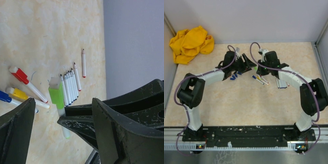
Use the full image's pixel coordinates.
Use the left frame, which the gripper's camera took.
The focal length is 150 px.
What is the fingertip distance to the green cap at <56, 96> in m? approximately 0.011 m
